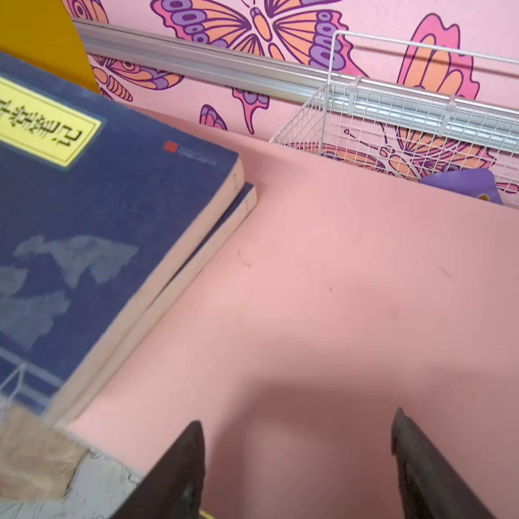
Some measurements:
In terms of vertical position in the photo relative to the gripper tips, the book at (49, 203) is further up.
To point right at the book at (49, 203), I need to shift 11.4 cm to the left and 4.7 cm up.
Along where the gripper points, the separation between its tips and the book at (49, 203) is 7.8 cm.
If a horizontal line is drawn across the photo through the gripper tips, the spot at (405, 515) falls below it.
